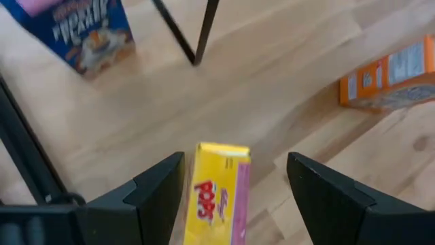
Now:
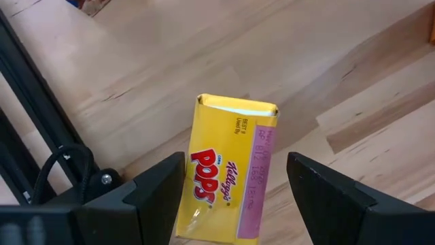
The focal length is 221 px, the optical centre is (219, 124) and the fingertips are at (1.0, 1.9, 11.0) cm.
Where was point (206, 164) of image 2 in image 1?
[206, 191]
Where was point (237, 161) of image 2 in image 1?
[227, 187]
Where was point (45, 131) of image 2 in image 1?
[32, 181]
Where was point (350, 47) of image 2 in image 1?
[290, 107]
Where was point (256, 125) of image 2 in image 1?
[238, 162]
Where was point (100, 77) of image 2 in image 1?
[92, 132]
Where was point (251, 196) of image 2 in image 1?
[238, 213]
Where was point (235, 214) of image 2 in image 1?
[228, 227]
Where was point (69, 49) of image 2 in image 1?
[64, 108]
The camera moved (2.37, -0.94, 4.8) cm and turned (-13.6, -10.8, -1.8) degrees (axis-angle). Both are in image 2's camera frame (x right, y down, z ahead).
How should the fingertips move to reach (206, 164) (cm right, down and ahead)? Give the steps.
Match in image 1: (206, 191)
Lens distortion: small
Without the rotation = (206, 191) rotated by (13.6, 10.8, 1.8) degrees = (246, 137)
Parallax in x = 246 - 206 = 40 px
Pixels from centre = 246 - 219 = 27 px
Depth = (focal length * move right - pixels from centre * move ahead) / parallax = (221 * 2.37 - 27 * 4.8) / 40 = (523.77 - 129.6) / 40 = 394.17 / 40 = 9.9 cm
Right of the camera = (x - centre x) * depth / focal length = (206 - 219) * 9.9 / 221 = -0.6 cm
Down from the camera = (y - centre y) * depth / focal length = (164 - 124) * 9.9 / 221 = 1.8 cm
From the fingertips = (right, down, depth) - fingertips = (-0.6, 1.8, 9.9) - (1.0, 1.9, 11.0) = (-1.6, -0.1, -1.1) cm
Between the fingers? yes
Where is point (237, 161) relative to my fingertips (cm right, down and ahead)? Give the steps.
Match in image 1: (227, 187)
Lens distortion: small
Without the rotation = (227, 187) rotated by (13.6, 10.8, 1.8) degrees = (267, 134)
Parallax in x = 267 - 237 = 30 px
Pixels from centre = 267 - 219 = 48 px
Depth = (focal length * move right - pixels from centre * move ahead) / parallax = (221 * 2.37 - 48 * 4.8) / 30 = (523.77 - 230.4) / 30 = 293.37 / 30 = 9.8 cm
Right of the camera = (x - centre x) * depth / focal length = (237 - 219) * 9.8 / 221 = 0.8 cm
Down from the camera = (y - centre y) * depth / focal length = (161 - 124) * 9.8 / 221 = 1.6 cm
From the fingertips = (right, down, depth) - fingertips = (0.8, 1.6, 9.8) - (1.0, 1.9, 11.0) = (-0.2, -0.3, -1.2) cm
Between the fingers? yes
